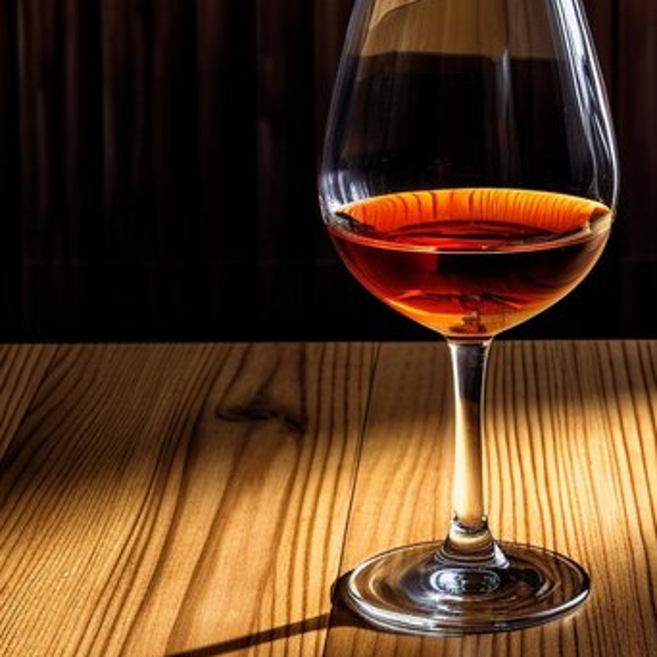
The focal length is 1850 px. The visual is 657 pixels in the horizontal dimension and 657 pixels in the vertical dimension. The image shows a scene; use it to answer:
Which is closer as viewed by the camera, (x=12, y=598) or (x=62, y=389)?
(x=12, y=598)

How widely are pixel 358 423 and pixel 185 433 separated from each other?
80 millimetres

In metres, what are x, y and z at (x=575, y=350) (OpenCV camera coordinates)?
(0.13, 0.01, 0.96)

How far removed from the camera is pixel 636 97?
2.38 meters

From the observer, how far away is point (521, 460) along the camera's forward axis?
0.82 m

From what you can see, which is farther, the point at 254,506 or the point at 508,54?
the point at 254,506

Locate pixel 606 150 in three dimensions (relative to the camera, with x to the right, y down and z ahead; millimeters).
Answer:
(97, -62, 643)

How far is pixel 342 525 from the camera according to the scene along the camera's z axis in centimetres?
75

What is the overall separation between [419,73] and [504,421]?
281mm

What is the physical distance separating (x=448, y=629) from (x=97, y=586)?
0.44 ft

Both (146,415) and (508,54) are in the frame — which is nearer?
(508,54)

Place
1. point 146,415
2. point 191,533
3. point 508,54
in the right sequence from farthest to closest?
point 146,415 > point 191,533 > point 508,54

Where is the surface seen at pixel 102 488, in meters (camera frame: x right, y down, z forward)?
(-0.10, 0.07, 0.79)

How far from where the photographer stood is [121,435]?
0.86 meters

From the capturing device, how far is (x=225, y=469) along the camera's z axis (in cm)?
81

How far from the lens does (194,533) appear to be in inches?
29.1

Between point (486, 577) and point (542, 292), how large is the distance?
0.36 ft

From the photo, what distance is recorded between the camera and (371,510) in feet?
2.50

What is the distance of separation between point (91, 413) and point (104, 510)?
0.40 feet

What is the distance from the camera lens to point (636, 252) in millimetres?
2435

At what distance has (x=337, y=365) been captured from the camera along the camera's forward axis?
0.95m

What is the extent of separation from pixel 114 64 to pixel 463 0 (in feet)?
5.93

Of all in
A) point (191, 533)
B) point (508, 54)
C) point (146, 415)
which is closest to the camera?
point (508, 54)
